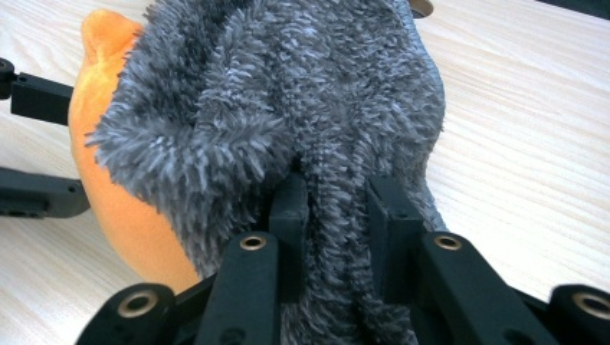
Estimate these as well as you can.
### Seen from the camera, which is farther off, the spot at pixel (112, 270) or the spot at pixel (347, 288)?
the spot at pixel (112, 270)

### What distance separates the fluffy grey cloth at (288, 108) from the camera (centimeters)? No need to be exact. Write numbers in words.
ten centimetres

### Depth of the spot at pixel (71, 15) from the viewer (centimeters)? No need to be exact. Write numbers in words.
thirty-three centimetres

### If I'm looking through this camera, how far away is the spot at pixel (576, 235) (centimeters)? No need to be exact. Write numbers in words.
twenty-one centimetres

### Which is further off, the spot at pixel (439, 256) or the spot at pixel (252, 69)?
the spot at pixel (252, 69)

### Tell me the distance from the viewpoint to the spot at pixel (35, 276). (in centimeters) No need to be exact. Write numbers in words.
nineteen centimetres

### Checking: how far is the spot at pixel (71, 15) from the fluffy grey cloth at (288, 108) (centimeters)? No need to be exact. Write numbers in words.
thirty-six centimetres

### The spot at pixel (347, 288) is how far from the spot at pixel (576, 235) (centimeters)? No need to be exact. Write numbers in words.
twenty-one centimetres

